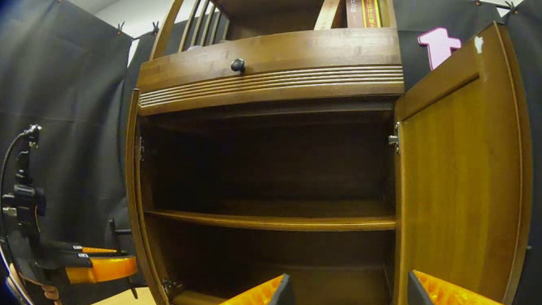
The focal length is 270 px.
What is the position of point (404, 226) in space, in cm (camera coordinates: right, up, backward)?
(19.3, -12.9, -33.6)

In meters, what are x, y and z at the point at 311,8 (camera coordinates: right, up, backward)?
(0.111, 0.603, -0.822)

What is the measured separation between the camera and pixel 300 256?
0.832m

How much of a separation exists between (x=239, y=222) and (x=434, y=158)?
35.8 centimetres

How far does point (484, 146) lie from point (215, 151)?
84.0 centimetres

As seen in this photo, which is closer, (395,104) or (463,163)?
(463,163)

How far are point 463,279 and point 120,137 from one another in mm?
1185

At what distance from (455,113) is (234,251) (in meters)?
0.913

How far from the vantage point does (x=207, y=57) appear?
471 mm

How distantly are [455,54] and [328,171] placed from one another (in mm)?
654

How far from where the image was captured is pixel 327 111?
1.350ft

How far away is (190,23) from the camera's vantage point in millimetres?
687

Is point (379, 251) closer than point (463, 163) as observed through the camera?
No

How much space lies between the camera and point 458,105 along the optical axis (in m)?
0.173

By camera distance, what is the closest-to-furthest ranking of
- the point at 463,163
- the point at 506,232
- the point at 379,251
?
the point at 506,232, the point at 463,163, the point at 379,251

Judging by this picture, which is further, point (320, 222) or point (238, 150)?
point (238, 150)

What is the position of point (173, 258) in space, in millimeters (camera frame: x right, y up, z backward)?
(-275, -305, -605)

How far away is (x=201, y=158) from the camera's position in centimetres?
80.5

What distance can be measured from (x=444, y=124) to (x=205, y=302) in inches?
26.04

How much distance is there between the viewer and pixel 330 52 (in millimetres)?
392

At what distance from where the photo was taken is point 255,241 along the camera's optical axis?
891 millimetres

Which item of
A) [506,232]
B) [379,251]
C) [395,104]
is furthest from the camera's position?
[379,251]

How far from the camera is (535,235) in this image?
0.549 metres
